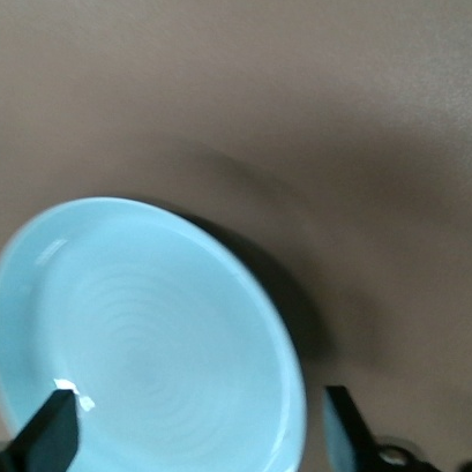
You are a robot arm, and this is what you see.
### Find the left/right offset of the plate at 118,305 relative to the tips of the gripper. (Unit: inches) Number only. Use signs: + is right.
-1.9

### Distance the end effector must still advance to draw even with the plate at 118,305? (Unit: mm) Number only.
75

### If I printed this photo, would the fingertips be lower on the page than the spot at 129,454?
no

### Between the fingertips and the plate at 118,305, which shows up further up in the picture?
the plate at 118,305

